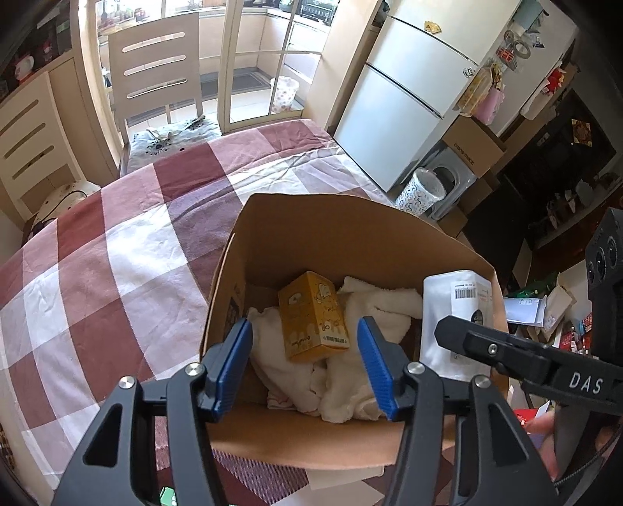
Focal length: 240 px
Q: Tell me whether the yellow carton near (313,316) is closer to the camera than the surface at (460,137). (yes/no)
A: yes
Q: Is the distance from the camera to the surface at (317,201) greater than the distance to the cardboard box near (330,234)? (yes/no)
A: no
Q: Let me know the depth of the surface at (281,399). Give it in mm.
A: 218
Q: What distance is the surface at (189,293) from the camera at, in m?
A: 0.260
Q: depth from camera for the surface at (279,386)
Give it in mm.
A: 215
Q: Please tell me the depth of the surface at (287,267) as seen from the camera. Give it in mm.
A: 236
